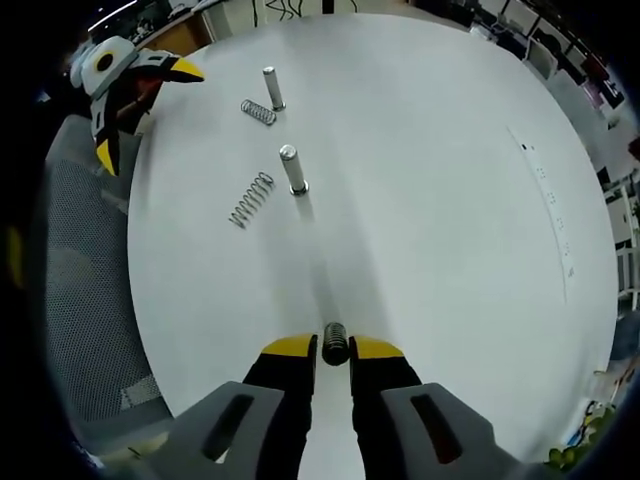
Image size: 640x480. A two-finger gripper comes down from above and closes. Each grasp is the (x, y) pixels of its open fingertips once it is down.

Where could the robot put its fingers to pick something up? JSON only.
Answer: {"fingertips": [[286, 202], [304, 150]]}

